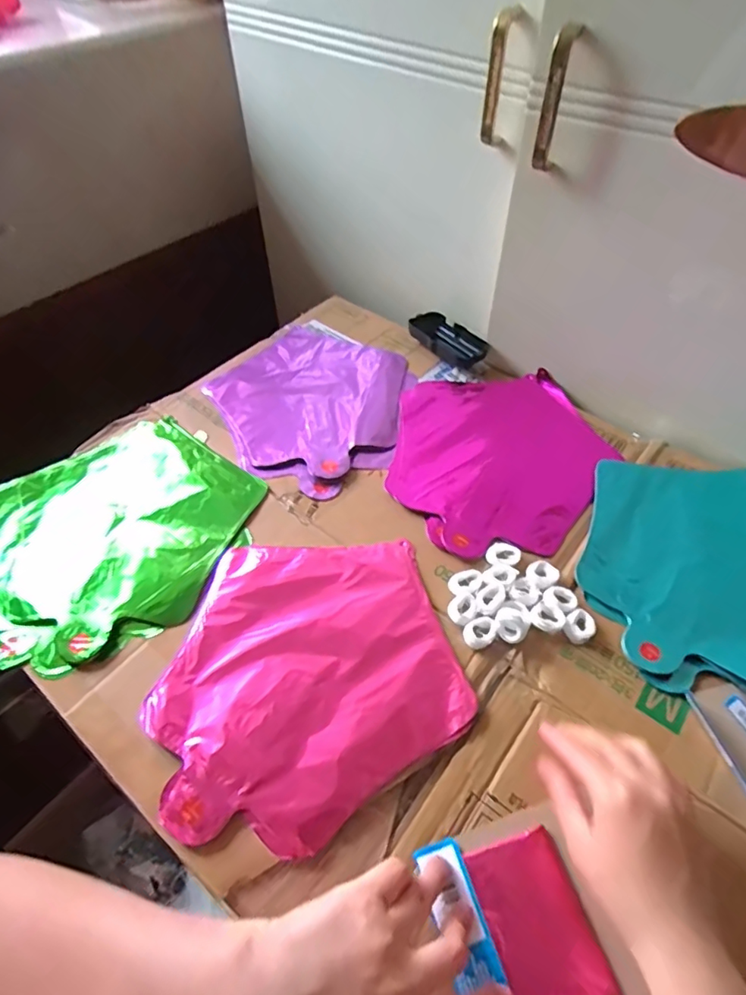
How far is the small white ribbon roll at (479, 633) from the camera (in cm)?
43.3
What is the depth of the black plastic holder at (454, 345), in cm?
67.9
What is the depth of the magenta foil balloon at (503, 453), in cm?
56.3
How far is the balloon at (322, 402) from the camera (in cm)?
61.6
